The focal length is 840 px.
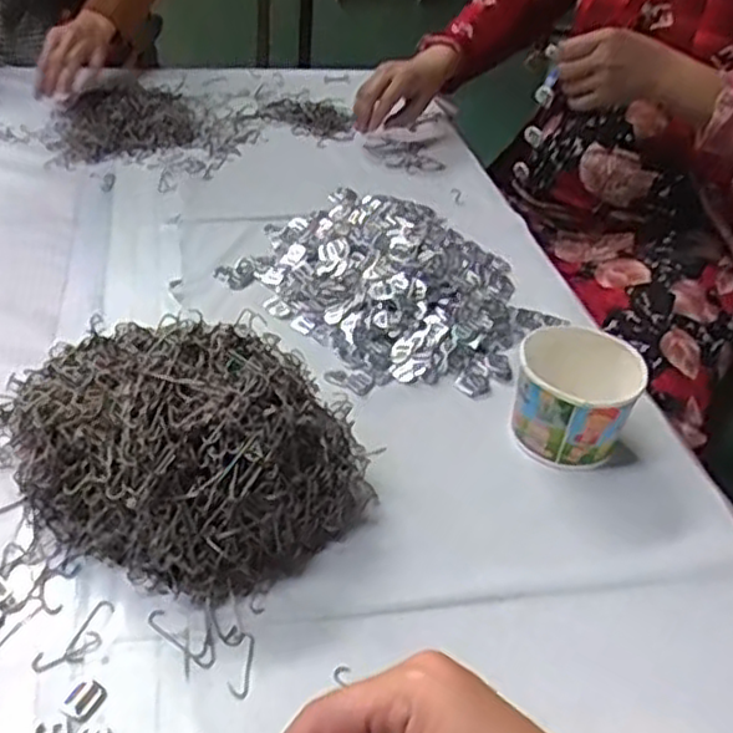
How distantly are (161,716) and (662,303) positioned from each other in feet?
2.464

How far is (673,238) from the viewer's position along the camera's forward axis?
1.019 meters

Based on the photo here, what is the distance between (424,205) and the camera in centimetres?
93.9

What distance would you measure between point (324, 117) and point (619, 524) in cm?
71.7

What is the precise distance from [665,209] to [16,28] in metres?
0.966

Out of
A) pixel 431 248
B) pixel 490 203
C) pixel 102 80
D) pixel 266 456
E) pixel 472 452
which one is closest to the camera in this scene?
pixel 266 456

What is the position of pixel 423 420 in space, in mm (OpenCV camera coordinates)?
(45, 42, 662)

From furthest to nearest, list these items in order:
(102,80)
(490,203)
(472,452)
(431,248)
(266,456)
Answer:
(102,80) → (490,203) → (431,248) → (472,452) → (266,456)

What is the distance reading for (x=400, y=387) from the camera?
0.695 meters

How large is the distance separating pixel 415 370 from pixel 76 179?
18.71 inches

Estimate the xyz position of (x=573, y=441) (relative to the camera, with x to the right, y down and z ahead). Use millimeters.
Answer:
(152, 55, 622)

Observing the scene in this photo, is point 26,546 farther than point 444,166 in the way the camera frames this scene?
No

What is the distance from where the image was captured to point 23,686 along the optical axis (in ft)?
1.518

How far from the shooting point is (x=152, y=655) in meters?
0.486

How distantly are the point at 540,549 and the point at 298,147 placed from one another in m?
0.648

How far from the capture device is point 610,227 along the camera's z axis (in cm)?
106.5

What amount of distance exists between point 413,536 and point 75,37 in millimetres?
805

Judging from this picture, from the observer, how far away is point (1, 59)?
125.9 centimetres

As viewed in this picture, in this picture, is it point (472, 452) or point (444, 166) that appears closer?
point (472, 452)

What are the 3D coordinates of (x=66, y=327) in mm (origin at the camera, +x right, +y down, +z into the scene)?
(-260, -33, 715)

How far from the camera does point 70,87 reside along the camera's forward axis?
41.38 inches

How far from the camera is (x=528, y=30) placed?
1157 millimetres
